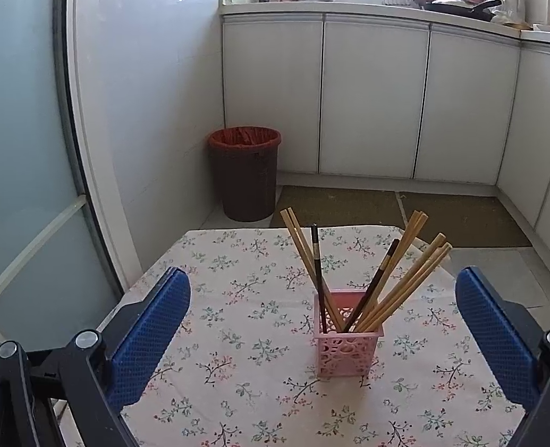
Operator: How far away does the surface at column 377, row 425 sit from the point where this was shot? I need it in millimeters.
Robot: 331
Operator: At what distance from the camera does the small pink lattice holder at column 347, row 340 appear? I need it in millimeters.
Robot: 356
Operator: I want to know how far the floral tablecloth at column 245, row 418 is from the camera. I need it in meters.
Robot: 0.356
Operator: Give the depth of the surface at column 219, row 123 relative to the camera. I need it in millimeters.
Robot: 1265
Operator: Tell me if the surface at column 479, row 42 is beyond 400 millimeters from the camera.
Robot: Yes
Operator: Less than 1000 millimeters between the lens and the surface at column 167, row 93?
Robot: Yes
